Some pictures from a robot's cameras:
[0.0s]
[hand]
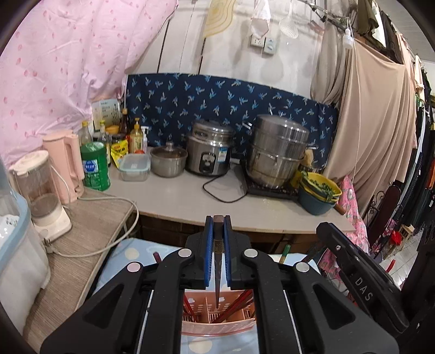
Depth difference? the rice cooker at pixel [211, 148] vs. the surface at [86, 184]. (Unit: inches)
Roughly 9.8in farther from the camera.

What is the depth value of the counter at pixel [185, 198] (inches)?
Roughly 26.2in.

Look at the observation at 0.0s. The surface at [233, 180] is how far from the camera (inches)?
34.6in or so.

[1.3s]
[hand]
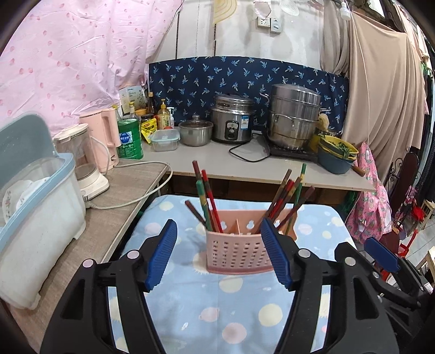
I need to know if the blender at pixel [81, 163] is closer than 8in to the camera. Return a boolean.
false

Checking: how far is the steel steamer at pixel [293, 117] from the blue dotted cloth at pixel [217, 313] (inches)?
About 31.1in apart.

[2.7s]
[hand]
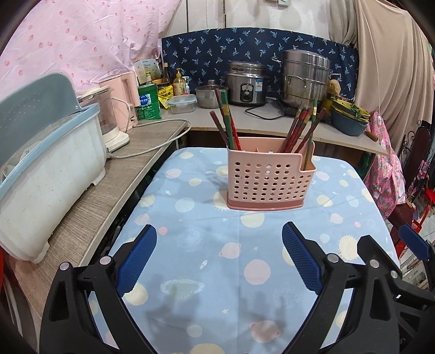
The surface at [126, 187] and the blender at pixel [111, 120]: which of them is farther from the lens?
The blender at pixel [111, 120] lies farther out.

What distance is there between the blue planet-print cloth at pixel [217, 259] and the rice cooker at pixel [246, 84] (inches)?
Just about 32.7in.

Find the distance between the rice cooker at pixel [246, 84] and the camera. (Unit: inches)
Depth: 31.0in.

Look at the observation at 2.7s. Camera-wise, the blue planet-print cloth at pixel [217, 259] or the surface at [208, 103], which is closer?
That's the blue planet-print cloth at pixel [217, 259].

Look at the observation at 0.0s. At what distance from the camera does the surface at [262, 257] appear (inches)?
I'd estimate 2.9in.

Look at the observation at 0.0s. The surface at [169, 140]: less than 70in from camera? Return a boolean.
true

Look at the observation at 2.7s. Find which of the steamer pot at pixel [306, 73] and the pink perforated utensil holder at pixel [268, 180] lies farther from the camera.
The farther one is the steamer pot.

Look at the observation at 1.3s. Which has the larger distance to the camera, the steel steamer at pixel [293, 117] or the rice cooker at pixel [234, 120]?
The rice cooker lies farther out.

